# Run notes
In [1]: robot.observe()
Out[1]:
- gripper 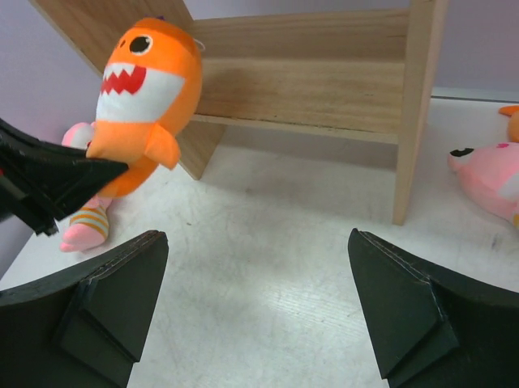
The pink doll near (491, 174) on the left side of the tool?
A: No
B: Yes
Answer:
A: No
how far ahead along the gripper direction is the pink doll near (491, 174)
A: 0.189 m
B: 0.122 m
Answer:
A: 0.189 m
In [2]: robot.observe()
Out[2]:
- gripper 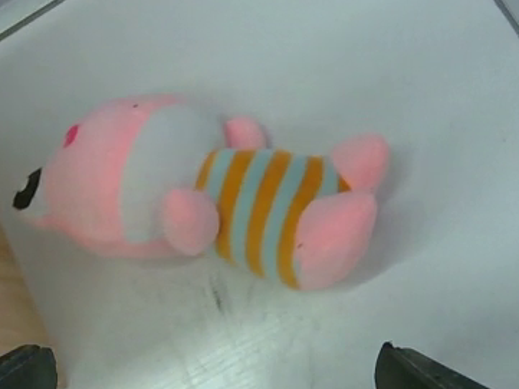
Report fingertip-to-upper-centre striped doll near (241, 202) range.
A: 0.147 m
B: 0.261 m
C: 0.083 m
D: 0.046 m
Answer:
A: 0.147 m
